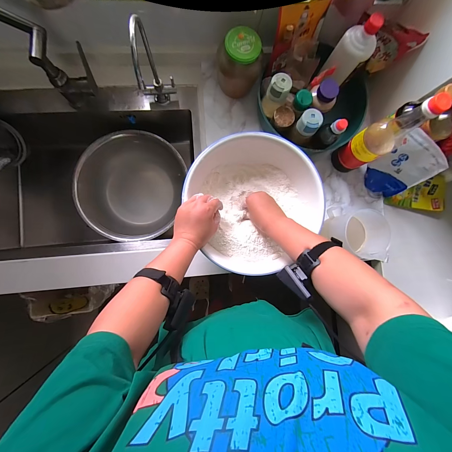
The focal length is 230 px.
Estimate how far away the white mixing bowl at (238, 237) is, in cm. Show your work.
Edges: (253, 131), (253, 276)
True size ≈ 35.7 cm
Size in the image = 276 - 131 = 145 px
Distance from the camera = focal length × true size / size in the image = 230 × 35.7 / 145 = 56.6 cm
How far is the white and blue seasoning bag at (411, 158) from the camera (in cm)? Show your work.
Edges: (369, 192), (434, 141)
True size ≈ 20.9 cm
Size in the image = √((434 - 369)² + (192 - 141)²) = 83 px
Distance from the camera = focal length × true size / size in the image = 230 × 20.9 / 83 = 57.9 cm
